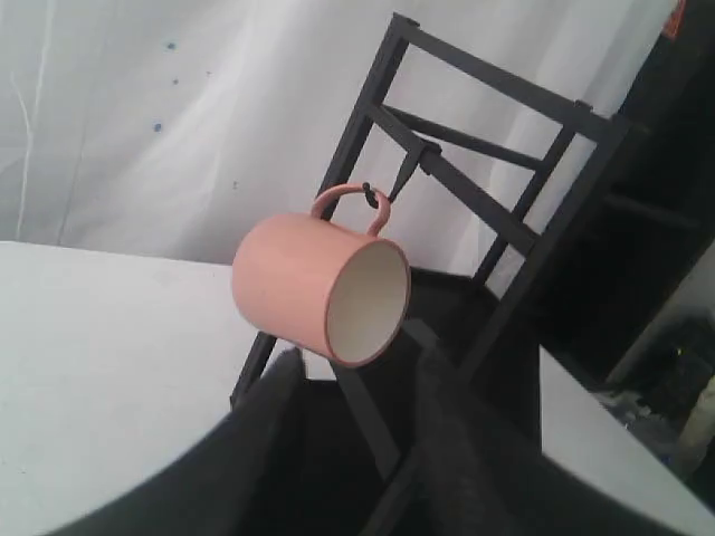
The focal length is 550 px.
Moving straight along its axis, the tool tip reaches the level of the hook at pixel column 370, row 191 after 23.8 cm.
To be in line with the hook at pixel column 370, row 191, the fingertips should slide 0.7 cm right.
